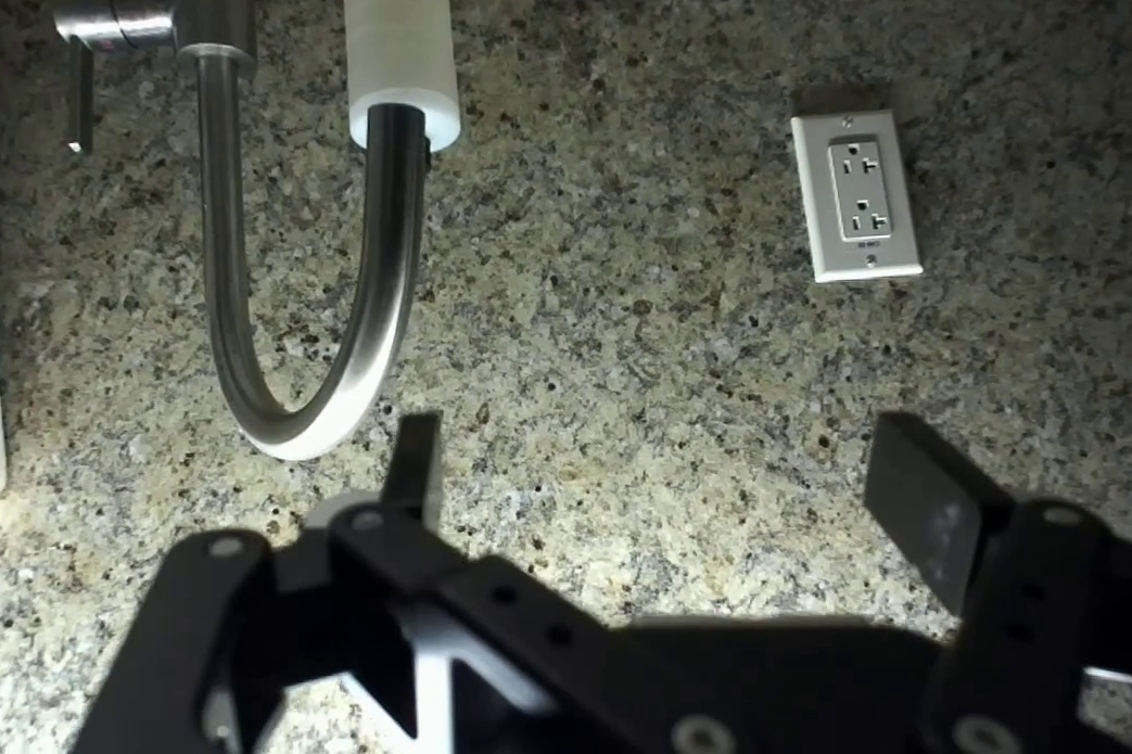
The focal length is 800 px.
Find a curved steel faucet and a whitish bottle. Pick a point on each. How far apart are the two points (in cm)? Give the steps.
Curved steel faucet: pixel (224, 244), depth ~ 46.3 cm
Whitish bottle: pixel (399, 38), depth ~ 43.3 cm
Gap in the image plane ~ 15.1 cm
Depth gap = 46.3 - 43.3 = 3.0 cm
Total distance = sqrt(gap in the image plane**2 + depth gap**2) = sqrt(15.1**2 + 3.0**2) = 15.4 cm
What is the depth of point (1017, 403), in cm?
50.9
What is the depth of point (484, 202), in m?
0.529
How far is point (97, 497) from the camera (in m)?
0.498
